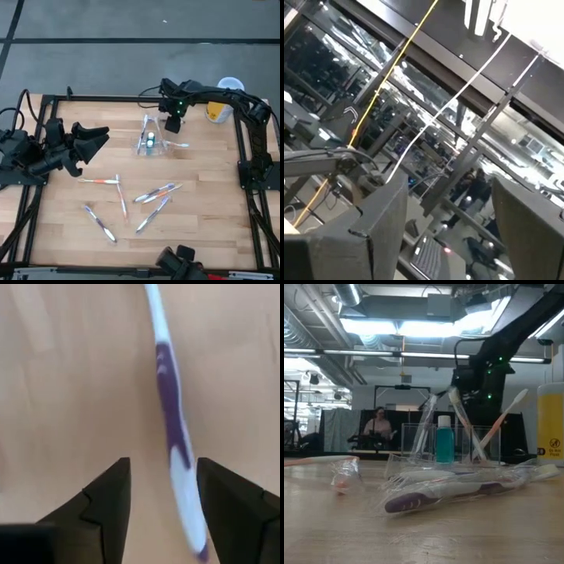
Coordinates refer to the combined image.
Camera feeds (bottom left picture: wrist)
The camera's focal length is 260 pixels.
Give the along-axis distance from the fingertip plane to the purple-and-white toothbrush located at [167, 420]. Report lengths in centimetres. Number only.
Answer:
2.7
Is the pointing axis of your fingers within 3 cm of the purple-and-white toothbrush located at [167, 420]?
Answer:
Yes
